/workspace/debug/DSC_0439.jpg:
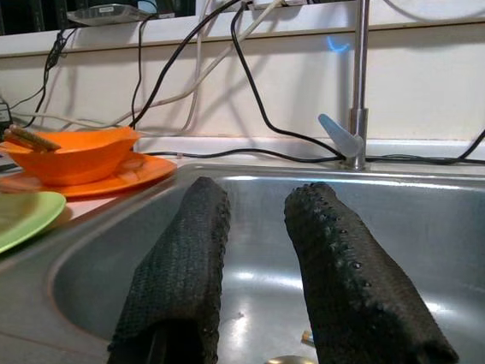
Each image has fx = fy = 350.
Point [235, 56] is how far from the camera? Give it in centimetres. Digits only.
55.9
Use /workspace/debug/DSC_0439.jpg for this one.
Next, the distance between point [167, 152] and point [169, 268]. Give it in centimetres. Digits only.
55.0
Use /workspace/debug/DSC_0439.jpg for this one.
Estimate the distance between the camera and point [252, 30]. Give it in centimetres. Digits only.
46.7
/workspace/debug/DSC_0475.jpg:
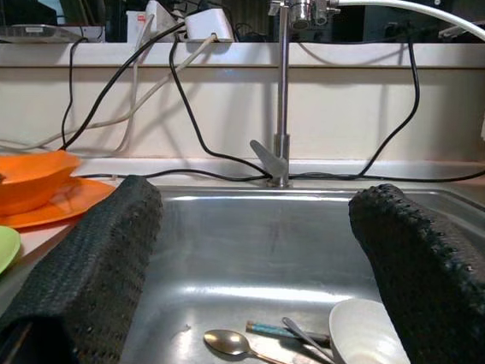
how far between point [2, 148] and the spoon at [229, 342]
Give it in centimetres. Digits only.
52.6
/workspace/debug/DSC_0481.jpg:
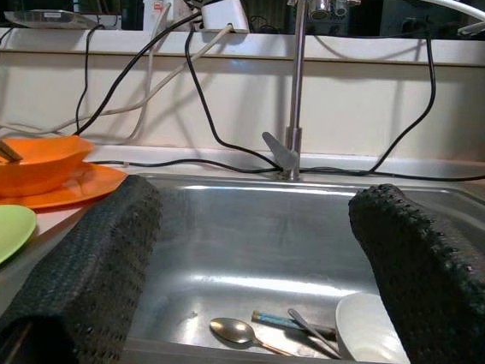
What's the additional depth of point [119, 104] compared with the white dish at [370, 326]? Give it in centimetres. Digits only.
17.0
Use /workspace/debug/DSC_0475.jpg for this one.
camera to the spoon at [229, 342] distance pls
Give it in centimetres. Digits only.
48.3
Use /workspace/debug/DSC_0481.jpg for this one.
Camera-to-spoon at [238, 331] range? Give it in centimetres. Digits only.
48.6
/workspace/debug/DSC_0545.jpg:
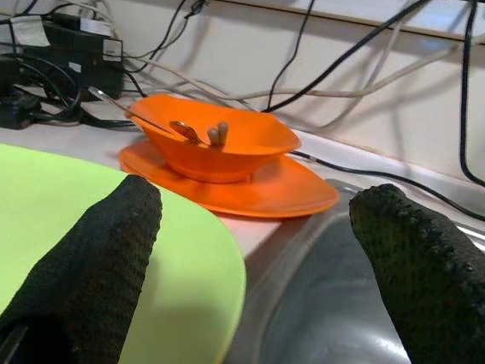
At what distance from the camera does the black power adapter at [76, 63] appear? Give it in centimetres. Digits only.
54.0
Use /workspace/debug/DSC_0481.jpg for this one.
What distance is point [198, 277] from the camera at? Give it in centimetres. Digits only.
54.5
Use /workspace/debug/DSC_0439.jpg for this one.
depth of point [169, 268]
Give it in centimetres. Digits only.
6.3
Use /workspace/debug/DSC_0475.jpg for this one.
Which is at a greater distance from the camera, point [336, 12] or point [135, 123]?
point [135, 123]
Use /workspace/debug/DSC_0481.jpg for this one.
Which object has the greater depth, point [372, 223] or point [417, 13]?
point [417, 13]
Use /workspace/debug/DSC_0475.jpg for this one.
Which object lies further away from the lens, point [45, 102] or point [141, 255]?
point [45, 102]
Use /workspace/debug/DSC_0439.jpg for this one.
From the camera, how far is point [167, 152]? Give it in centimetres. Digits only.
59.6
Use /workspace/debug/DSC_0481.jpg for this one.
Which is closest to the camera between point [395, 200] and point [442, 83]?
point [395, 200]
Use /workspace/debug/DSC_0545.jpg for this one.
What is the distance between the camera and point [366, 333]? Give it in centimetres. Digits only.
40.6
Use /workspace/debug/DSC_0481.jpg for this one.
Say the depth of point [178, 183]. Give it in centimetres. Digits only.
53.7
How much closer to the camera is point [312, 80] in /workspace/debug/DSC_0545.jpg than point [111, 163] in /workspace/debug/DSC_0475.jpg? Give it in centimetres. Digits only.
14.1
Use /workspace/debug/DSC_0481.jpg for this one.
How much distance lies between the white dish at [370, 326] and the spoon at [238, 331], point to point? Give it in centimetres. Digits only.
17.4
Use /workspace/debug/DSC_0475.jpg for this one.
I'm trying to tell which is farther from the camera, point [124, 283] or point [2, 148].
point [2, 148]
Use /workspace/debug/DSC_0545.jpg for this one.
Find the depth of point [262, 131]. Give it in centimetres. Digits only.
42.3
